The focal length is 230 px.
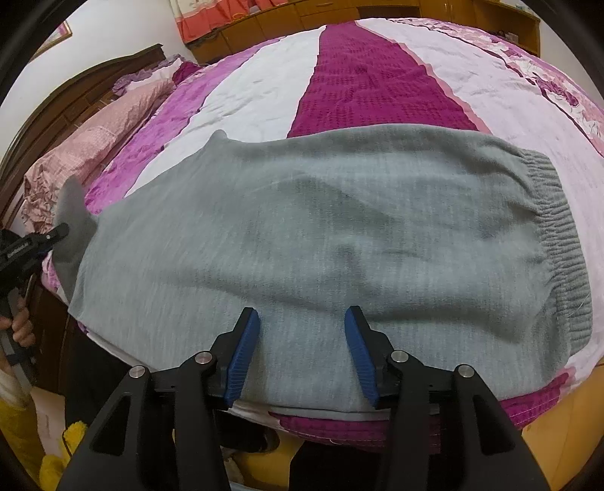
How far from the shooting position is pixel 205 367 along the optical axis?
2.72 inches

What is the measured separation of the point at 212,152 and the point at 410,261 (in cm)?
19.6

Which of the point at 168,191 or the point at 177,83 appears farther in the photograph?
the point at 177,83

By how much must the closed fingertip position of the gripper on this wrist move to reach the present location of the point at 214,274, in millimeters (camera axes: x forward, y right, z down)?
(6, -55, -24)

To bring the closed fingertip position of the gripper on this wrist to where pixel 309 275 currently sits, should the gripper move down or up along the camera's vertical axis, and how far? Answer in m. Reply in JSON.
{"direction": "up", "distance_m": 0.025}

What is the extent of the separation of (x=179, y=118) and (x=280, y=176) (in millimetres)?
507

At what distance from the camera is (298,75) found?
0.309 meters

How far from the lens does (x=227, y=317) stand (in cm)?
12.1

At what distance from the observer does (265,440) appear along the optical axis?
1.214 feet

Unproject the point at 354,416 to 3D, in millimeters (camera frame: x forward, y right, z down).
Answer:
(86, 24, 75)

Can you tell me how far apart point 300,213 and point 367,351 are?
8.5 centimetres

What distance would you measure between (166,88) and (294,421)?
1.260 m

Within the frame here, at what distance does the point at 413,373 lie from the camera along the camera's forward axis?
0.210ft

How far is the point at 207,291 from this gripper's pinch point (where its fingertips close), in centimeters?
6.0

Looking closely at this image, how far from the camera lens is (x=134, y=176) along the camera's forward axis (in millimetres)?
330

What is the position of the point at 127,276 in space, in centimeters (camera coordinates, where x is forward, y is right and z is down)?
(16.9, -16.1, 2.2)

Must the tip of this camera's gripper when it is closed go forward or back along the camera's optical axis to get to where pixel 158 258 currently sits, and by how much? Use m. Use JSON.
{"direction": "forward", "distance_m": 0.033}

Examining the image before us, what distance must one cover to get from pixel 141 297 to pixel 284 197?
137 mm

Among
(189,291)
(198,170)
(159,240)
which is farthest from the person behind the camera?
(198,170)

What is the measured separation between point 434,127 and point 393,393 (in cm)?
14.1

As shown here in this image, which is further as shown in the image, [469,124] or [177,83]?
[177,83]

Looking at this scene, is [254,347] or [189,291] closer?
[254,347]

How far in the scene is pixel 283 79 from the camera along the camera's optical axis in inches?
12.69

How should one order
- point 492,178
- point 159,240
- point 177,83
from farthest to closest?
point 177,83 > point 159,240 > point 492,178

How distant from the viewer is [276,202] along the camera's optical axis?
0.472 ft

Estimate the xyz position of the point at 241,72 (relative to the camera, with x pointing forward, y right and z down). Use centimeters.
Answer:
(49.6, -17.5, -51.5)

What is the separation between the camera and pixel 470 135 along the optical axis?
0.097m
